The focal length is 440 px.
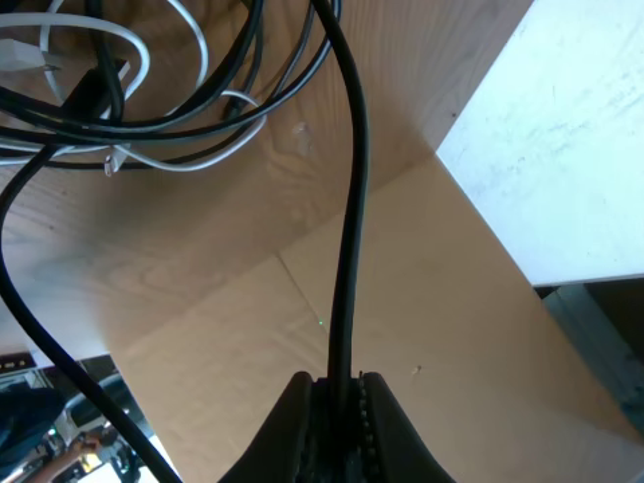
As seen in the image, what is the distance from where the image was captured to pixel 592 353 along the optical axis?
0.894m

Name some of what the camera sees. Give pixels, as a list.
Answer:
- black cable (353, 201)

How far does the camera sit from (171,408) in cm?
91.1

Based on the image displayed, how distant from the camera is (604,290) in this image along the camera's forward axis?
2.795 ft

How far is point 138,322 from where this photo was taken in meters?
0.803

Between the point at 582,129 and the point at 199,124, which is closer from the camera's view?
the point at 199,124

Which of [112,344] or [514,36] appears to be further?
[112,344]

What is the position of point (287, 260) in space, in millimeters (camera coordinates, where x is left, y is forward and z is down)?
(72, 941, 42)

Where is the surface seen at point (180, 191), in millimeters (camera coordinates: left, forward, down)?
(128, 400, -46)

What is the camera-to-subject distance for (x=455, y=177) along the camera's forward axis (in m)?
0.936

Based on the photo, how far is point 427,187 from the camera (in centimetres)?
94.0

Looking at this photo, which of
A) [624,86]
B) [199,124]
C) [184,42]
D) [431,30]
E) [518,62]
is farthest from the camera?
[518,62]

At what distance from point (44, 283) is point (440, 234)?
726 millimetres

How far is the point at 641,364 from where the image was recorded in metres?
0.892

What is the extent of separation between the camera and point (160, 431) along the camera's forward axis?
90.4 centimetres

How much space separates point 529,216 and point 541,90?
0.272 meters

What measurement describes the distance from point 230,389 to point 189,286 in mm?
275

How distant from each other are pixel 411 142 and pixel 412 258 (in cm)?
27.1
